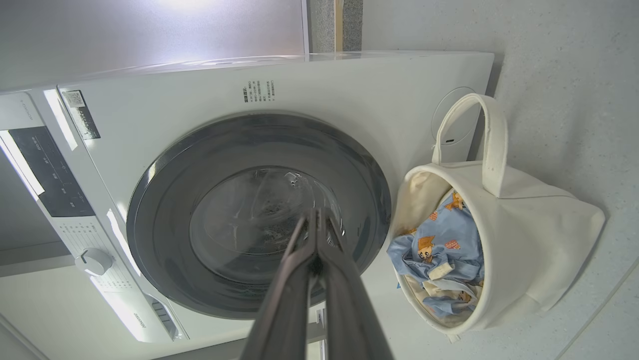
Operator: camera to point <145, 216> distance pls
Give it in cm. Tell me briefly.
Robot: 38.0 cm from the camera.
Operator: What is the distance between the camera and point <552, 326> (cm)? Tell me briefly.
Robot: Somewhere near 33.9 cm.
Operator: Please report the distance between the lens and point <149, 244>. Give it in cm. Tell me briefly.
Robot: About 40.2 cm.
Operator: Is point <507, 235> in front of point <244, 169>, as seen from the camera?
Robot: Yes
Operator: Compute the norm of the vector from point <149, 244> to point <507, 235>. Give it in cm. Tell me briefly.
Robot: It's about 51.9 cm.
